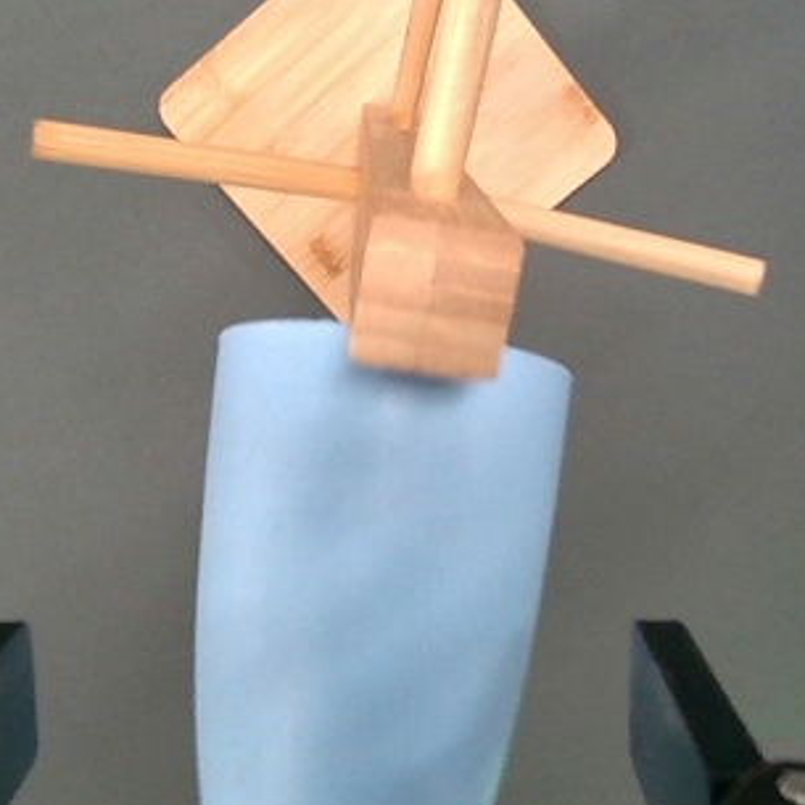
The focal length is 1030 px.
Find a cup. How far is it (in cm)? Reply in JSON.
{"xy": [381, 502], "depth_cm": 18.5}
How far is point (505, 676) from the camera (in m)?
0.197
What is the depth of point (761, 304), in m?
0.520
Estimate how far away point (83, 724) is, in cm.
56.5
